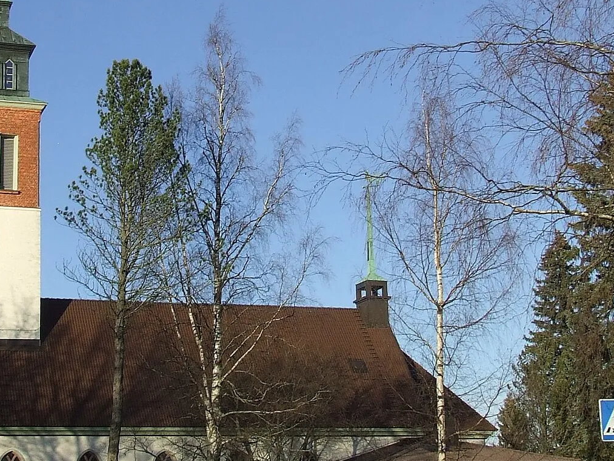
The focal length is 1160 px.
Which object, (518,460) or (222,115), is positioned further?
(518,460)

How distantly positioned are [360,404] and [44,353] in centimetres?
1306

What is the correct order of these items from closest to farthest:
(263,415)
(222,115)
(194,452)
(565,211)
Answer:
(565,211) → (222,115) → (263,415) → (194,452)

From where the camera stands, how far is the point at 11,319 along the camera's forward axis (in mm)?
45792

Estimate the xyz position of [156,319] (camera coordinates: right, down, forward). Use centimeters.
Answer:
(-600, 353, 4578)

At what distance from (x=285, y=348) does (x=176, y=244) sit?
1488 centimetres

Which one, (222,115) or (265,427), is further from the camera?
(265,427)

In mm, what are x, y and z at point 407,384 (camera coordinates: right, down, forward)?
(4180, 6448, 49022)

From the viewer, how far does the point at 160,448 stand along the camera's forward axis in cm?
4502

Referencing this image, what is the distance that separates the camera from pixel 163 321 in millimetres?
39844

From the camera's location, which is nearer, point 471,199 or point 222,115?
point 471,199

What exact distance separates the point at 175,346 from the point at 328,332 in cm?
1475

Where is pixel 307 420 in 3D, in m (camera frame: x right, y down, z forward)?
(-0.01, 6.80, 41.74)

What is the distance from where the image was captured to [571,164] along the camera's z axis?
8.51 metres

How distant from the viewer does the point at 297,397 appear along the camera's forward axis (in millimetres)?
40012

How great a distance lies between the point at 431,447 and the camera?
137 feet

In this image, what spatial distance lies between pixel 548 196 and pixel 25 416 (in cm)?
3753

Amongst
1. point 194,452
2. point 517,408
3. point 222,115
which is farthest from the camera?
point 517,408

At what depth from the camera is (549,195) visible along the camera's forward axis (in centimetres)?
865

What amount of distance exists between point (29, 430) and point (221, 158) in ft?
61.4

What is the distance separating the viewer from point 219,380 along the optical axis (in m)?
29.6

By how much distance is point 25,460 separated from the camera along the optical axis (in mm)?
43086

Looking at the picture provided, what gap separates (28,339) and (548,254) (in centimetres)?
3895
